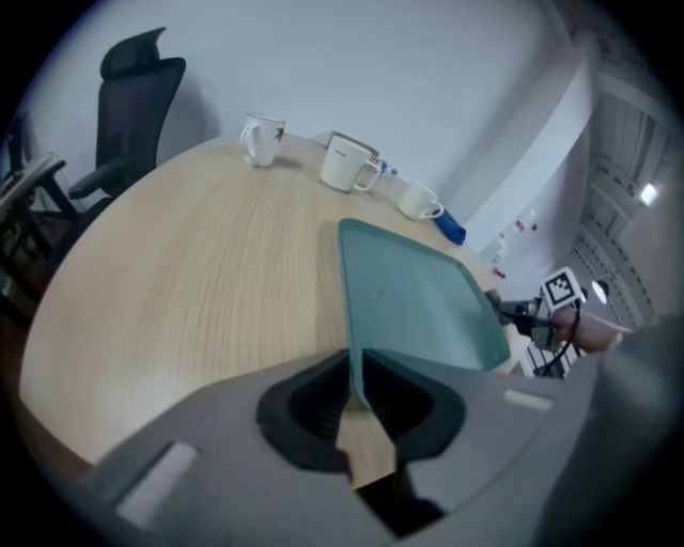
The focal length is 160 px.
Tell me which of the spot at 261,177 and the tray at 417,300 is more distant from the lens. Use a full sentence. -> As for the spot at 261,177 and the tray at 417,300, the farther away is the spot at 261,177.
From this vantage point, how far off is the spot at 356,133? Use a full sentence. -> The depth at the spot at 356,133 is 66 centimetres.
Give the depth of the spot at 208,357 relative to the camera. Use a full sentence. -> The camera's distance to the spot at 208,357 comes out to 8 centimetres.
Checking: how far is the spot at 286,350 from the tray at 417,300? Use a full sentence. -> The spot at 286,350 and the tray at 417,300 sit about 15 centimetres from each other.
